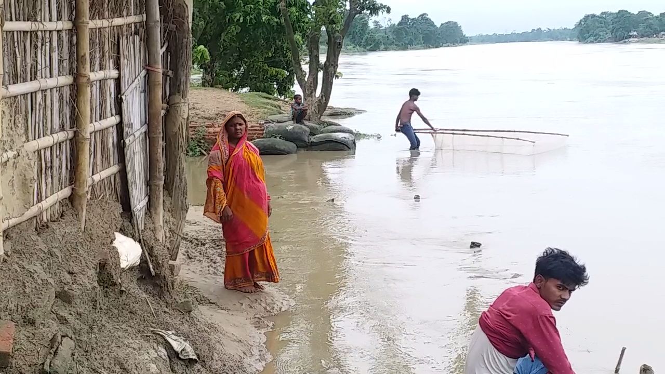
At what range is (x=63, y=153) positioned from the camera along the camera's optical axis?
12.7 ft

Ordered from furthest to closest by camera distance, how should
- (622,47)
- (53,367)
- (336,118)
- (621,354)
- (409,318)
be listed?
(622,47), (336,118), (409,318), (621,354), (53,367)

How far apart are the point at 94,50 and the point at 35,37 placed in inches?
23.4

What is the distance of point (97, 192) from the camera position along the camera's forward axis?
4.28 meters

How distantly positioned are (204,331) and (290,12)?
622 inches

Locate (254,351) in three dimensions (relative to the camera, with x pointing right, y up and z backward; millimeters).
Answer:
(-530, -1119, -4941)

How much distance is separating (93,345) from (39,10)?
5.45 feet

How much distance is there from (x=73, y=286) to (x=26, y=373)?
0.70 meters

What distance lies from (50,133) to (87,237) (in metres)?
0.63

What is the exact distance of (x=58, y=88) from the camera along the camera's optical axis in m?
3.80

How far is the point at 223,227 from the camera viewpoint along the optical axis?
5.56 m

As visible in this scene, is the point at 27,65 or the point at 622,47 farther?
the point at 622,47

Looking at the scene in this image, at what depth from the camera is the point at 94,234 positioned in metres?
4.09

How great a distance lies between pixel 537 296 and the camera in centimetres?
301

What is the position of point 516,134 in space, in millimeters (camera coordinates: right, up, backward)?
(3826, 1098, -15180)

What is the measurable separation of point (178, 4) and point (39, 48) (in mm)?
1650

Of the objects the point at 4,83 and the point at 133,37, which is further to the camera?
the point at 133,37

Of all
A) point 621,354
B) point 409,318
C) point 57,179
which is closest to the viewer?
point 57,179

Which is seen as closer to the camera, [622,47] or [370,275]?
[370,275]

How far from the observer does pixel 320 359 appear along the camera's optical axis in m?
5.00

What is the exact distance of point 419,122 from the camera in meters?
20.1

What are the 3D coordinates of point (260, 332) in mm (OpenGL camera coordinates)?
(-525, -1059, -5312)

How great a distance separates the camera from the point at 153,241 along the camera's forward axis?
4816 millimetres
